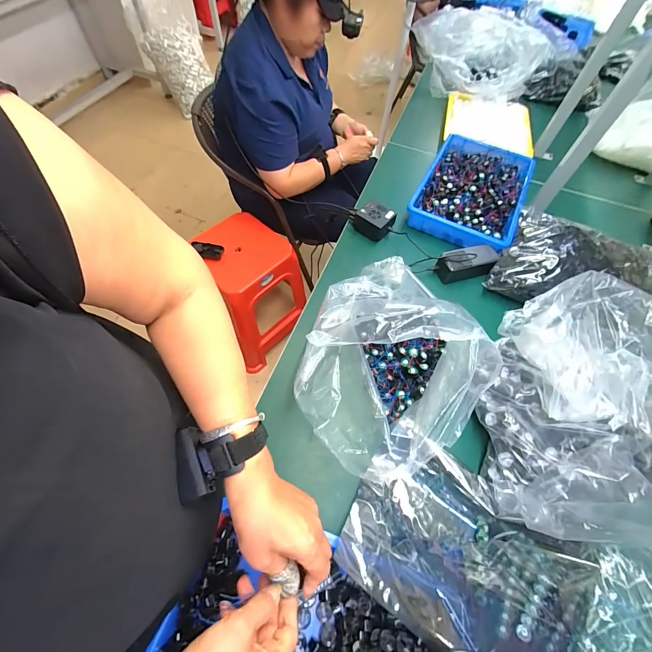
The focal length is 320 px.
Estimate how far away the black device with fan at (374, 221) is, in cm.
76.4
